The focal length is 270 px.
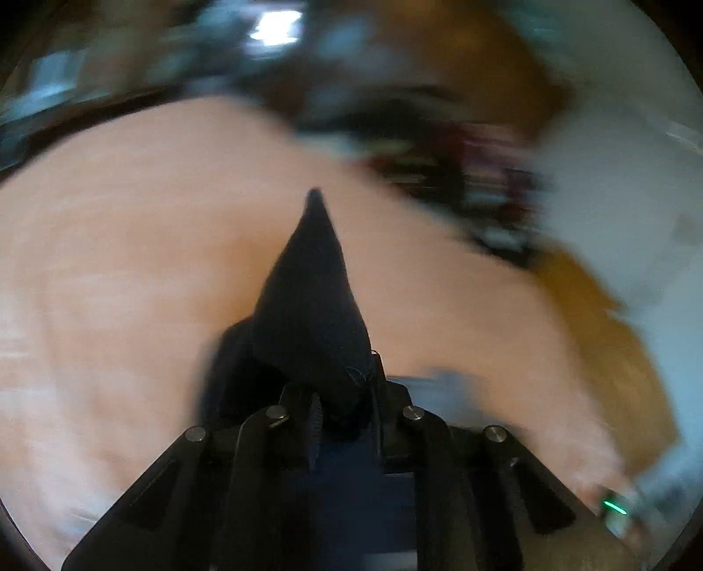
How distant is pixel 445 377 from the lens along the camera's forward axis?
468 millimetres

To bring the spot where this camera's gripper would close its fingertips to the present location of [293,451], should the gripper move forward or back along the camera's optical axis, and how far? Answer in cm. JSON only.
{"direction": "back", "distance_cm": 6.5}

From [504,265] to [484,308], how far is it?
71.1 centimetres

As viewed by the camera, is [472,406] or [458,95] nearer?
[472,406]

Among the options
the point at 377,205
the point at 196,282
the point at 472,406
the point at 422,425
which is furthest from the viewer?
the point at 377,205

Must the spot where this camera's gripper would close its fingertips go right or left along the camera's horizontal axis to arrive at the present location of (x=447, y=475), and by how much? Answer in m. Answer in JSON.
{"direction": "right", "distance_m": 0.023}

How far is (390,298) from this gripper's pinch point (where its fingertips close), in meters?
0.40

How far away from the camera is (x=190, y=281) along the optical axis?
0.25m

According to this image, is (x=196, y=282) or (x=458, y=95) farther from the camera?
(x=458, y=95)

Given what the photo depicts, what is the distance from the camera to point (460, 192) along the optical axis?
1.38m

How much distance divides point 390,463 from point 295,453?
2.6 cm

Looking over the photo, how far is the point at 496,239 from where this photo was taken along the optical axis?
1.39 metres

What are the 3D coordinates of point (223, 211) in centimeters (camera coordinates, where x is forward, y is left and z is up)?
(35.8, 18.6, 12.6)

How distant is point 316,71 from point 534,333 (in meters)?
1.85

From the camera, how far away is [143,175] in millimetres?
274

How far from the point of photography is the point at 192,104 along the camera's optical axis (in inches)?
20.86

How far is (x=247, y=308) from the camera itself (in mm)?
290

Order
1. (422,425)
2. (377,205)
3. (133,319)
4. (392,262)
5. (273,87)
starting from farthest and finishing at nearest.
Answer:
(273,87) > (377,205) > (392,262) > (133,319) > (422,425)

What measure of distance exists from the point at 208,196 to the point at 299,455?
0.40 m

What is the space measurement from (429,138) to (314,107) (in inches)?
26.32

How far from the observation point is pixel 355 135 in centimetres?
129.6

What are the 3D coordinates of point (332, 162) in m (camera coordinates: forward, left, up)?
(0.902, 0.065, 0.487)

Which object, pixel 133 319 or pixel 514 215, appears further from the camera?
pixel 514 215

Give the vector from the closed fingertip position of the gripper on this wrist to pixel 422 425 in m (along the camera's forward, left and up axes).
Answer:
(-0.058, -0.022, -0.003)

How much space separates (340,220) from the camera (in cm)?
60.8

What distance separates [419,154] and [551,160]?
124.6 cm

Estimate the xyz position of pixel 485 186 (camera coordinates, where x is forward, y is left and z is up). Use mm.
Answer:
(1445, -832, 684)
